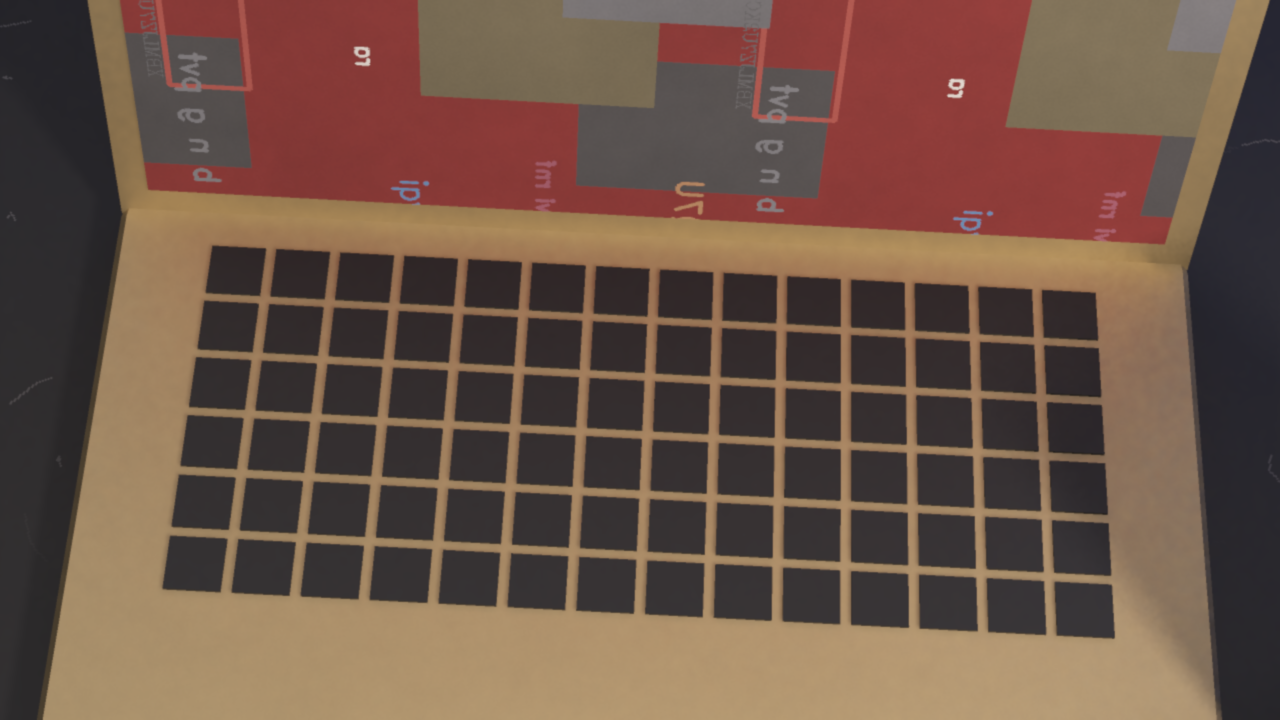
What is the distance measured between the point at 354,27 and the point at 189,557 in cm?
15.4

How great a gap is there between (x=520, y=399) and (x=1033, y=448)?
14.8 cm

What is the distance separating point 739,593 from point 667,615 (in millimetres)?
21

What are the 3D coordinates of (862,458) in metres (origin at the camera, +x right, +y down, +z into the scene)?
(0.064, 0.028, 0.719)

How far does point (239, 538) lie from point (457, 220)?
11.9 centimetres

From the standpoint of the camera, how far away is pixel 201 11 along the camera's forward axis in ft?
2.27

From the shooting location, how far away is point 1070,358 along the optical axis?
0.74 m

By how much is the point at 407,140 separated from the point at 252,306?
6.7cm

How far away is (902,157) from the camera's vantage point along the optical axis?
726mm

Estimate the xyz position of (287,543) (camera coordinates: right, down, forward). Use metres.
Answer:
(-0.098, 0.051, 0.700)

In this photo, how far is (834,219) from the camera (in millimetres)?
746

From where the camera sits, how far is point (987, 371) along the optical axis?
28.93 inches

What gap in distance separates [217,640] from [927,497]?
0.20m

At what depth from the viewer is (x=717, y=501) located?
2.337ft

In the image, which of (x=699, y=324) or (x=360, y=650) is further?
(x=699, y=324)

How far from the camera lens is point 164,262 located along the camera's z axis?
74.4 cm

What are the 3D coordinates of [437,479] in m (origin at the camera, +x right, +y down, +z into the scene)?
(-0.057, 0.034, 0.712)

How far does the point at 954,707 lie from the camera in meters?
0.68

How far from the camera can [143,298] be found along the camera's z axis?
738 millimetres
